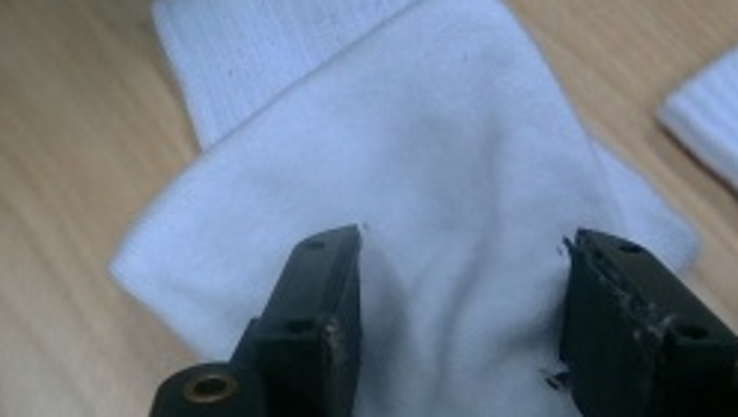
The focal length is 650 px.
> Does pixel 251,275 fall at a range of less than 200 mm from the camera? Yes or no?
yes
> Does pixel 438,218 fall at a range of less than 160 mm from the camera? Yes or no?
yes
> Does pixel 150,49 fall at a range of less than 80 mm from the camera? Yes or no?
no
> Does pixel 260,34 fall at a range of less than 320 mm from the camera? Yes or no?
yes
> Does pixel 233,117 fall at a range of less than 300 mm from the camera? Yes or no?
yes
